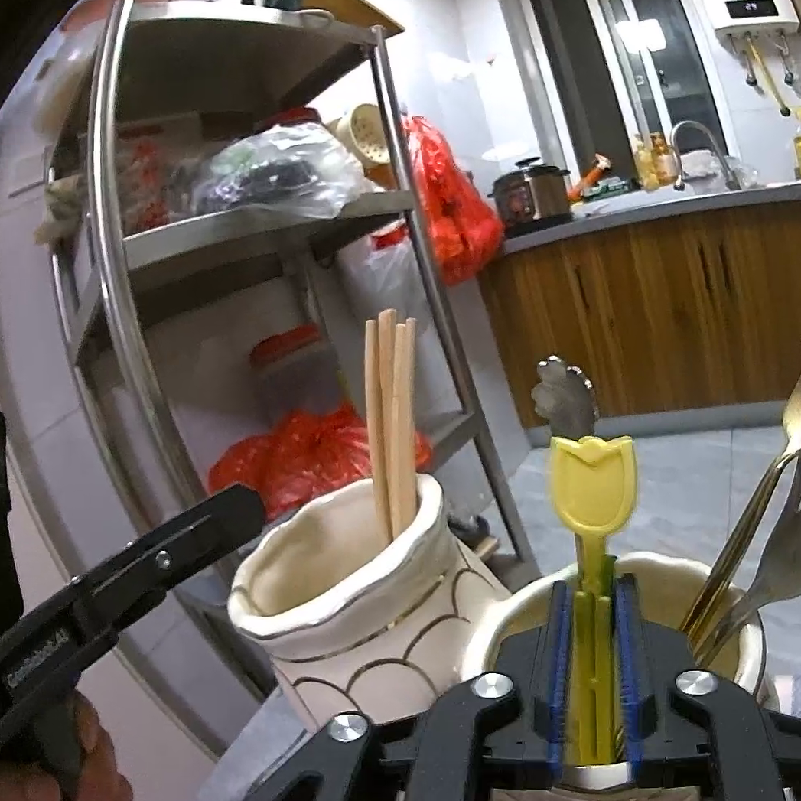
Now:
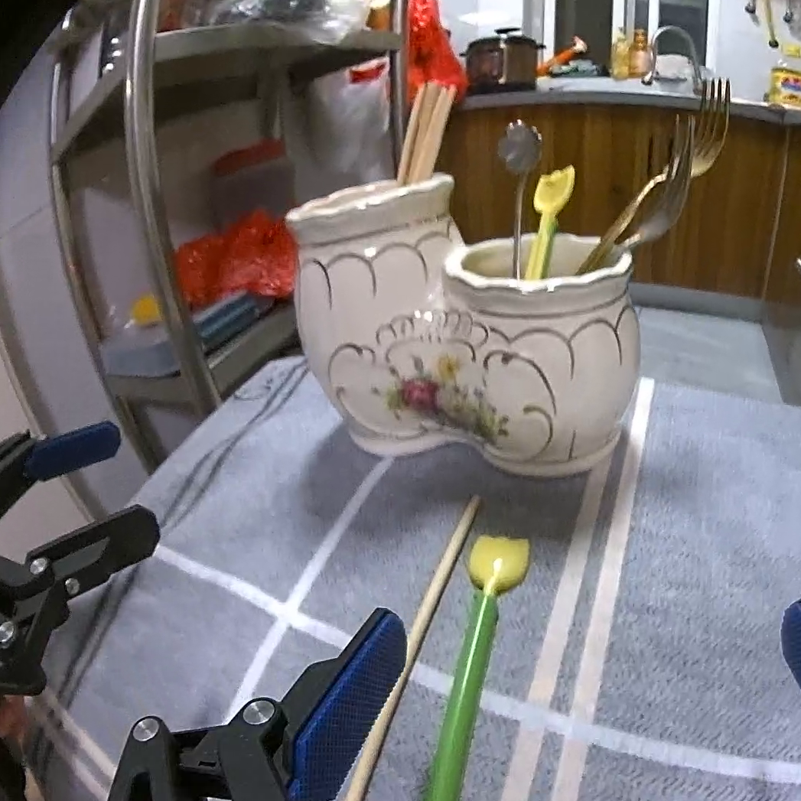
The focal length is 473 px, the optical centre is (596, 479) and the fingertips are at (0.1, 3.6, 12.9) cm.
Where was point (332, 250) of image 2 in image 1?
[292, 669]
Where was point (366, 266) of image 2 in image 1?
[340, 694]
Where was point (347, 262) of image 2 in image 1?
[314, 688]
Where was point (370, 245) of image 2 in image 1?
[339, 668]
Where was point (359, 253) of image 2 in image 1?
[327, 678]
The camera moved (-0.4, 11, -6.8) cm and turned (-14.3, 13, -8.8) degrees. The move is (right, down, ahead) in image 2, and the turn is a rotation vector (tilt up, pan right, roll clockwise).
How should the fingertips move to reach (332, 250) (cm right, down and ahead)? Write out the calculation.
Same point in image 1: (292, 669)
Lens distortion: too large to triangulate
Depth ≈ 15.8 cm
Right of the camera ≈ -11.1 cm
Down from the camera ≈ -9.6 cm
From the fingertips = (right, down, depth) - fingertips = (-11.1, -9.6, 15.8) - (0.1, 3.6, 12.9) = (-11.2, -13.2, 2.9) cm
Between the fingers? no
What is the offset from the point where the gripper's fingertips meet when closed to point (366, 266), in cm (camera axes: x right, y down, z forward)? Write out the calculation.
Same point in image 1: (340, 694)
Lens distortion: too large to triangulate
Depth ≈ 16.4 cm
Right of the camera ≈ -9.5 cm
Down from the camera ≈ -8.8 cm
From the fingertips = (right, down, depth) - fingertips = (-9.5, -8.8, 16.4) - (0.1, 3.6, 12.9) = (-9.6, -12.4, 3.5) cm
Between the fingers? no
